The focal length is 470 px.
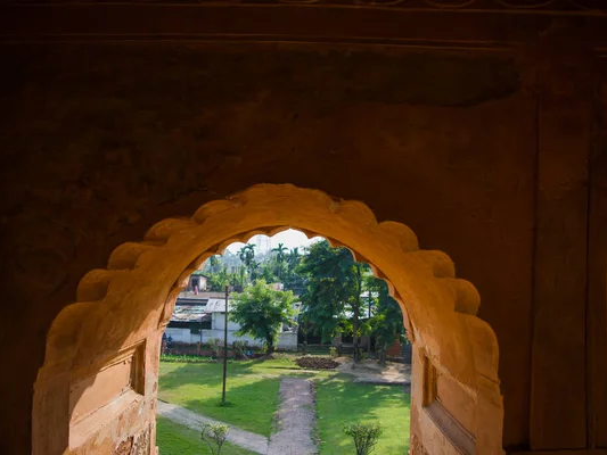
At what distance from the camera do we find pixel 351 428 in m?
10.9

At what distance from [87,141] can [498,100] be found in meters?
2.16

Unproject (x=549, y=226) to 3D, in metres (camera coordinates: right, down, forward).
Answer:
(1.27, 0.00, 2.42)

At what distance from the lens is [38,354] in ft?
7.65

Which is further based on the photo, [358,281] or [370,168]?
[358,281]

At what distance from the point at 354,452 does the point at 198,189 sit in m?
10.3

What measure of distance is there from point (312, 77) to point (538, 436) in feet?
7.05

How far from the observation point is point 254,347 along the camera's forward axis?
71.6 feet

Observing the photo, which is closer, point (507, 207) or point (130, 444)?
point (507, 207)

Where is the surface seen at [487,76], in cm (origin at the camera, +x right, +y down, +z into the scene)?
(99, -81, 250)

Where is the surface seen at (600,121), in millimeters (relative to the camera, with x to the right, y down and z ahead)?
(1555, -557, 2451)

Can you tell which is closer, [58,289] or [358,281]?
[58,289]

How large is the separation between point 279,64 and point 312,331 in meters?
20.9

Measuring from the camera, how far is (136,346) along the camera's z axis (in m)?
4.27

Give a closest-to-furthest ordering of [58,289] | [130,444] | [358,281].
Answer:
[58,289] → [130,444] → [358,281]

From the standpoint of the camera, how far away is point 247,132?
2429 mm

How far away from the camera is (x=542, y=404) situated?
234cm

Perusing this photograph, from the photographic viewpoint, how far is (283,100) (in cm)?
245

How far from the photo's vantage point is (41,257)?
237 cm

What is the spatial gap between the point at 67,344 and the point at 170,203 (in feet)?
3.33

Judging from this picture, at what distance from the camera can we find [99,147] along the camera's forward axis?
2.43m

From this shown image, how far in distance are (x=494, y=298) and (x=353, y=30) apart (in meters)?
1.58

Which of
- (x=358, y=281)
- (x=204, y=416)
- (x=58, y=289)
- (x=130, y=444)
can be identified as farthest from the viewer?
(x=358, y=281)
